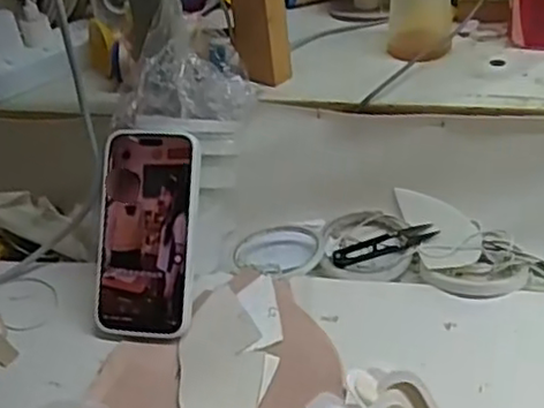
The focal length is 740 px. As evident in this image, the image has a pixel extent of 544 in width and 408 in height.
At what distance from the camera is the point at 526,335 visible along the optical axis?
1.860 ft

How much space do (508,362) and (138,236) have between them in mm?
308

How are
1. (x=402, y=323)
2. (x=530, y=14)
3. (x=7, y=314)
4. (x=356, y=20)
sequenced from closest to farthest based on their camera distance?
(x=402, y=323)
(x=7, y=314)
(x=530, y=14)
(x=356, y=20)

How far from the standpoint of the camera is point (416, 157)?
2.296ft

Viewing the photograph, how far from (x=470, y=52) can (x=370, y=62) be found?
105 mm

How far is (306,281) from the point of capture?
63.5 centimetres

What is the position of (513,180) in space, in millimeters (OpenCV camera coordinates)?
(224, -22, 675)

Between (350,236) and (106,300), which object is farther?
(350,236)

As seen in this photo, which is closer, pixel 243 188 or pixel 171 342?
pixel 171 342

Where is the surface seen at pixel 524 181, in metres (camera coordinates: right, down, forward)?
(0.234, -0.021, 0.673)

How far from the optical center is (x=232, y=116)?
0.63 metres

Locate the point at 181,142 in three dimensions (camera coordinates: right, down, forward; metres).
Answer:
(-0.073, -0.050, 0.602)

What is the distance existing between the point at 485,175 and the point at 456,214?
0.05 metres

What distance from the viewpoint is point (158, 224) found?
0.61 metres

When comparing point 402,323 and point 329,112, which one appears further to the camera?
point 329,112

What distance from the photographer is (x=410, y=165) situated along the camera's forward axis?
0.70 m

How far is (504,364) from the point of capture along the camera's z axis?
546 millimetres

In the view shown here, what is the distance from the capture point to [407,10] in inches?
29.86

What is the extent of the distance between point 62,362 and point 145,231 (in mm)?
123

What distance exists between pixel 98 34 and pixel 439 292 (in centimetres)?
47.3

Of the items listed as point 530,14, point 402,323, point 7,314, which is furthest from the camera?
point 530,14

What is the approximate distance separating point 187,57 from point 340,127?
16.5 cm

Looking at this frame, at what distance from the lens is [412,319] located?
594 millimetres
